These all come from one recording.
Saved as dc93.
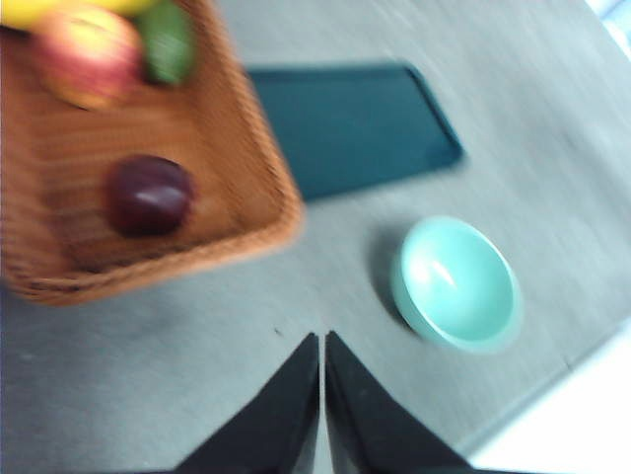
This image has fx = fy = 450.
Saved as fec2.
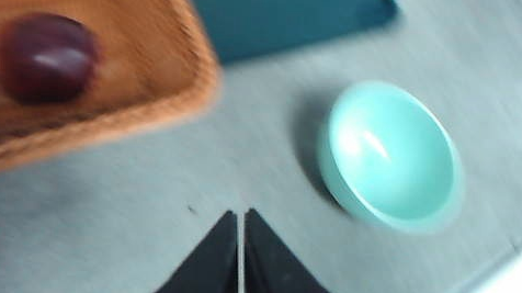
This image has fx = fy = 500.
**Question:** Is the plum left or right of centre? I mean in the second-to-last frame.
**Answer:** left

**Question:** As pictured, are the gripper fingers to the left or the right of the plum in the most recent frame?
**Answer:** right

